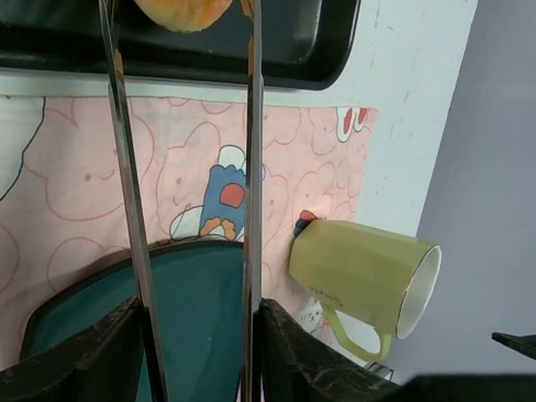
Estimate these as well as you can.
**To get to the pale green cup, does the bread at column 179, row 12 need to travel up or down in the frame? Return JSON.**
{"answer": "down"}

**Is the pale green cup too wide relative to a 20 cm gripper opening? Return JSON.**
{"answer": false}

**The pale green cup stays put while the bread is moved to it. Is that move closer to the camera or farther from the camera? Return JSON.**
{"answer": "farther"}

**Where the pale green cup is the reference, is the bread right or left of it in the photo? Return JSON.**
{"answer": "left"}

